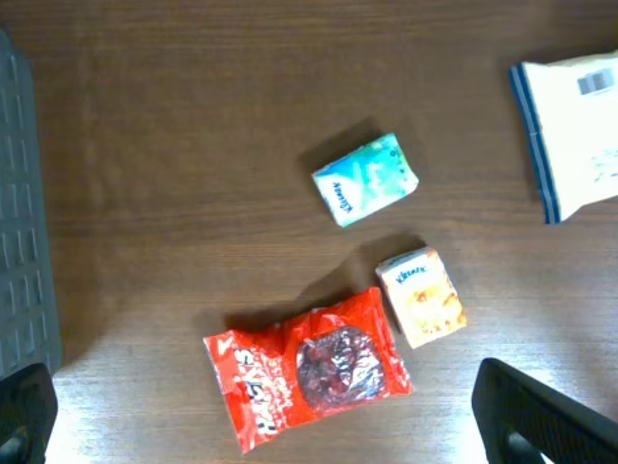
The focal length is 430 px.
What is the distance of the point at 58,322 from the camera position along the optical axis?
386mm

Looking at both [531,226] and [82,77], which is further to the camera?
[531,226]

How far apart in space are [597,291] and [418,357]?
17.3cm

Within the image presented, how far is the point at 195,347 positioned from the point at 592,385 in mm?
375

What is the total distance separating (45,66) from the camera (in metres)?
0.36

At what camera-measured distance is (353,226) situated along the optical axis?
395 mm

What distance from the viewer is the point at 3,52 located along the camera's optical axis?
30.9 centimetres

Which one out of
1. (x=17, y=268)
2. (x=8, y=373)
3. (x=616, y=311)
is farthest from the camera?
(x=616, y=311)

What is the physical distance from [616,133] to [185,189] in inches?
14.34

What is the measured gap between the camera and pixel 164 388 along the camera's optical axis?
1.315 ft

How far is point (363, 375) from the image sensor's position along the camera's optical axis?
0.37m

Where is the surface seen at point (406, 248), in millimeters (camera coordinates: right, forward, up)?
(87, 400, -15)

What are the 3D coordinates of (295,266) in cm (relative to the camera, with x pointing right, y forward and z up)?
(-1.3, 39.6, -3.2)

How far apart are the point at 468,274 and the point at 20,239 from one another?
1.253 ft

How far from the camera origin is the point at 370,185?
36.4 cm

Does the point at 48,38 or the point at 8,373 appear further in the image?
the point at 48,38

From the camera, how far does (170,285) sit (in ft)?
1.28
